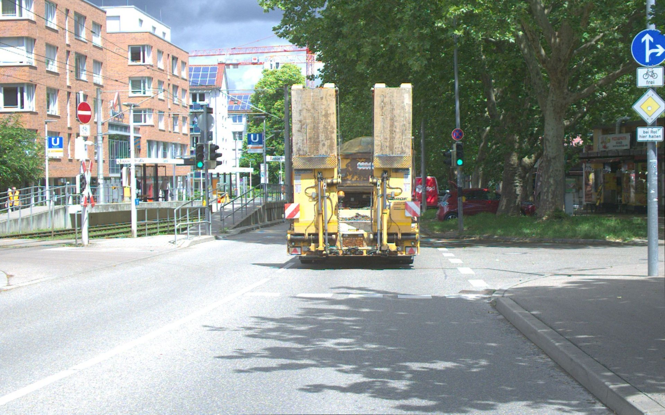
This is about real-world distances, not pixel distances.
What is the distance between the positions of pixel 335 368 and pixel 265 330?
2.94m

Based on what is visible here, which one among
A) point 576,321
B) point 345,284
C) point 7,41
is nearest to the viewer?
point 576,321

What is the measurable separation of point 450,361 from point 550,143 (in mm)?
35693

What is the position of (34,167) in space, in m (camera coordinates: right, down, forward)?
(-16.03, -1.93, 64.30)

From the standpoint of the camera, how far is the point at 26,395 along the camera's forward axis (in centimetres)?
885

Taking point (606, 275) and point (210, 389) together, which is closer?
point (210, 389)

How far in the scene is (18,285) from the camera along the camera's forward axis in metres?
18.4

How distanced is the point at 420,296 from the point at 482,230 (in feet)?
72.7

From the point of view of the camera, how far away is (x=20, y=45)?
7176 cm

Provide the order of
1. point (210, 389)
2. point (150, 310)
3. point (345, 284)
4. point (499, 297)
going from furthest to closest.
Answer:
point (345, 284) > point (499, 297) > point (150, 310) > point (210, 389)

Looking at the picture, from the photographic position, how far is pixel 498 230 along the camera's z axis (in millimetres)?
38235

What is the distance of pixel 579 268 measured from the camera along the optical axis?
2349 cm

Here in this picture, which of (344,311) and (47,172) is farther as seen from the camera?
(47,172)

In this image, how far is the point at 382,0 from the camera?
32890 mm

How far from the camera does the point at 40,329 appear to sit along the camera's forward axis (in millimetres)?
12864

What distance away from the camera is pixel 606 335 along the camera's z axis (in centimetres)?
1142

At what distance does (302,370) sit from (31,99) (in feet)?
212

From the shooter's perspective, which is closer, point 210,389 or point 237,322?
point 210,389

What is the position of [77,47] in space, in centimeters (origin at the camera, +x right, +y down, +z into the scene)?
(-1690, -1033, 7918)

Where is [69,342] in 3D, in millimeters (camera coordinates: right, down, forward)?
(-2598, 1380, 11799)

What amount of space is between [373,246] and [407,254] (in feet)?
2.26

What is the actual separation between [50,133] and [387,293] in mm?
52453

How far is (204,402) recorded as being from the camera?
28.2 feet
